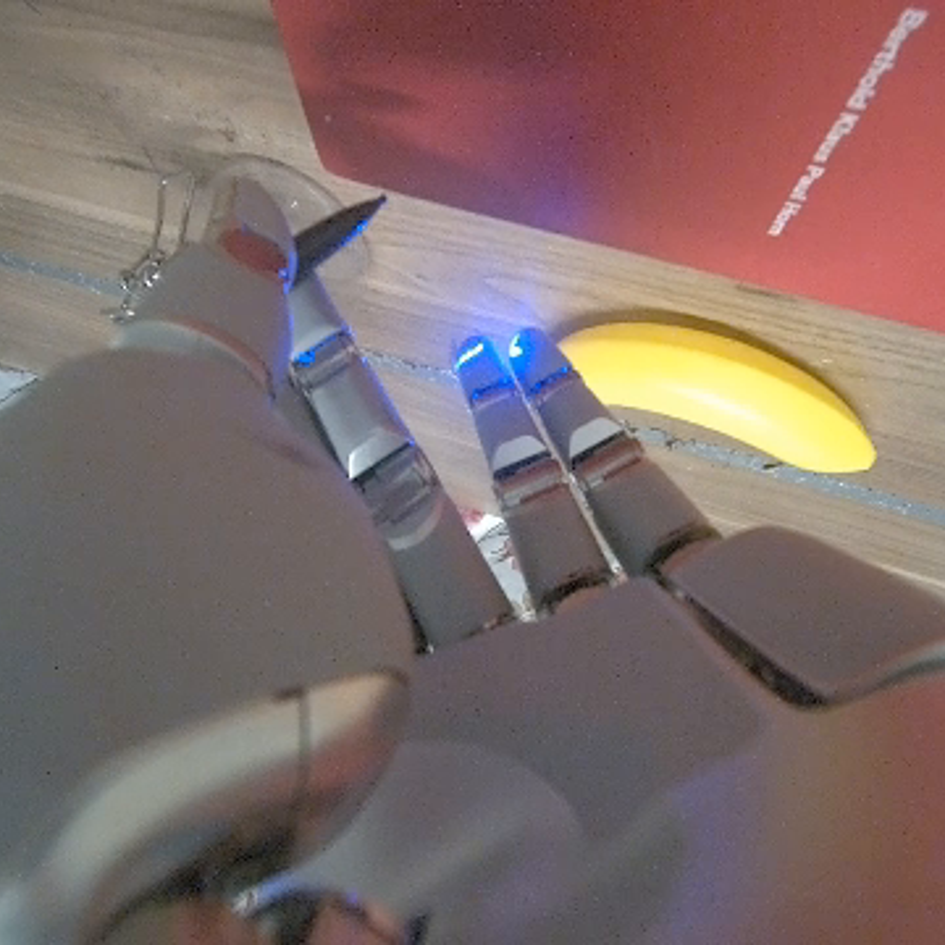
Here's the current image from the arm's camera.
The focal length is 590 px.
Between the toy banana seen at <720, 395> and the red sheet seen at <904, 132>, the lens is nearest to the red sheet.
